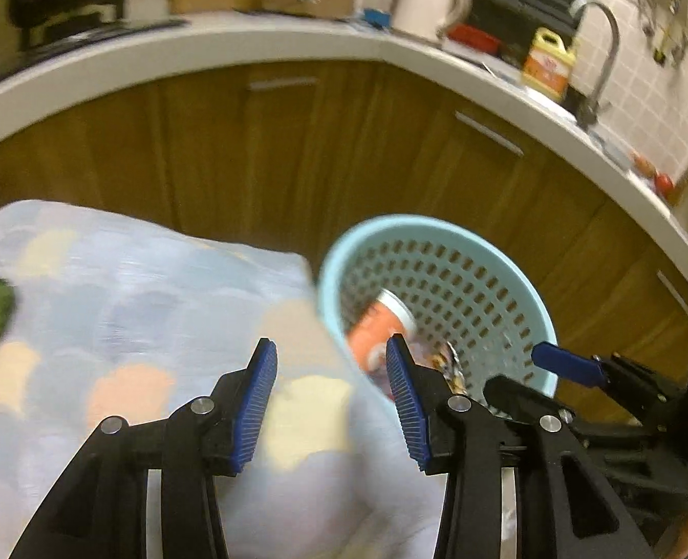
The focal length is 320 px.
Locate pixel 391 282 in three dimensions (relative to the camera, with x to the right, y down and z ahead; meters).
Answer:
(0.065, 0.004, 0.428)

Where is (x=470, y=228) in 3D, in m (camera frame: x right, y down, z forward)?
(0.267, -0.106, 0.620)

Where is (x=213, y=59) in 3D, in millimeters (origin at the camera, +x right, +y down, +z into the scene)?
(-159, -271, 295)

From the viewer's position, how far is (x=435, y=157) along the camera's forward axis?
59.1cm

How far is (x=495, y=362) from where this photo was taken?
1.225 feet

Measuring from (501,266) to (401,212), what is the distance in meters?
0.390

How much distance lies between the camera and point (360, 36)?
44.5cm

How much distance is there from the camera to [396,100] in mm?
573

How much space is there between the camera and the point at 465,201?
59.8cm

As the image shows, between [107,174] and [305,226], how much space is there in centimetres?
51.9

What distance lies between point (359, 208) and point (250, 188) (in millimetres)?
340

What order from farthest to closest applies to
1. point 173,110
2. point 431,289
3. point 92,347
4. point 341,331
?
point 431,289 > point 173,110 > point 341,331 > point 92,347

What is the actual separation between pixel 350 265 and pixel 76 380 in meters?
0.273

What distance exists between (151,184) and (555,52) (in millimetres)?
1078

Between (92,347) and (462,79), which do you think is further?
(462,79)

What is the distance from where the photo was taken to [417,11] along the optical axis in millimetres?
585

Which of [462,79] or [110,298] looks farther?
[462,79]

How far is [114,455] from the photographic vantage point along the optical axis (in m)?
0.049

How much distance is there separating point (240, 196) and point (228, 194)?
0.032 meters

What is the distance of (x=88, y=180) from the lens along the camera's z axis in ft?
0.894

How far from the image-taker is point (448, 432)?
0.235 ft

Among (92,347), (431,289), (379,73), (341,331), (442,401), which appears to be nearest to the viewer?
(442,401)

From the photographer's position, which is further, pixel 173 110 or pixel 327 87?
pixel 327 87
